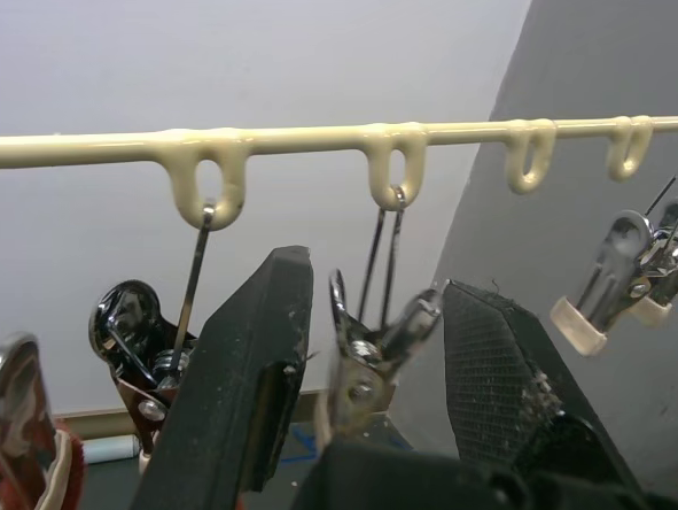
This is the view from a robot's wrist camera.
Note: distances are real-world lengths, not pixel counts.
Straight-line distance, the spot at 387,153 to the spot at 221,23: 28 inches.
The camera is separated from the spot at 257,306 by 3 inches.
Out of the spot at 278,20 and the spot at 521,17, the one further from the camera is the spot at 521,17.
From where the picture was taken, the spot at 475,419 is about 3 inches away.
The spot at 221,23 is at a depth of 28 inches.
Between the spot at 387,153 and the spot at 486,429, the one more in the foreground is the spot at 486,429.
